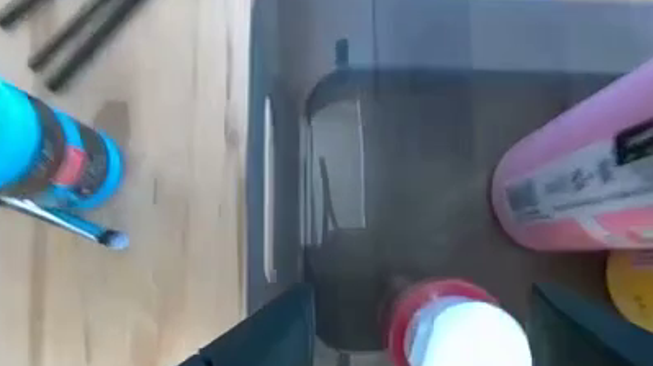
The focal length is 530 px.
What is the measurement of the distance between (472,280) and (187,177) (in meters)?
0.127

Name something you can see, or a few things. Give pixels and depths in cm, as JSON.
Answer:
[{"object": "small red white-capped bottle", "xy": [459, 350], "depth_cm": 11.4}]

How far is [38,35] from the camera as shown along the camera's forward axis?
23.6cm

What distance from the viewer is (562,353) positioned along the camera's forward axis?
8.3cm

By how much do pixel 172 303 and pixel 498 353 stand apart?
14.7cm

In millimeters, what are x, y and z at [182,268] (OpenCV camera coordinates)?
(-58, 35, 222)

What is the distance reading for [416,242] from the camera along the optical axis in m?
0.221

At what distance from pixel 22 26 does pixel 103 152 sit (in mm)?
74

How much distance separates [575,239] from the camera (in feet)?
0.537

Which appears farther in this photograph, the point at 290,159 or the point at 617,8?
the point at 290,159

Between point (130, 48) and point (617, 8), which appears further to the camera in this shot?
point (130, 48)

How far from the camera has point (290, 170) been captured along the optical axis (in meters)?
0.227

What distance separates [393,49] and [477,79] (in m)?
0.041

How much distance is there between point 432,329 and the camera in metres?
0.117

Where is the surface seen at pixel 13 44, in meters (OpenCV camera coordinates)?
(-0.129, -0.057, 0.236)

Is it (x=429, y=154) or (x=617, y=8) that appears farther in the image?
(x=429, y=154)

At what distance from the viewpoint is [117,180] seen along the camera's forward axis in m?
0.224

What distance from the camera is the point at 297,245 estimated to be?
22.2 centimetres
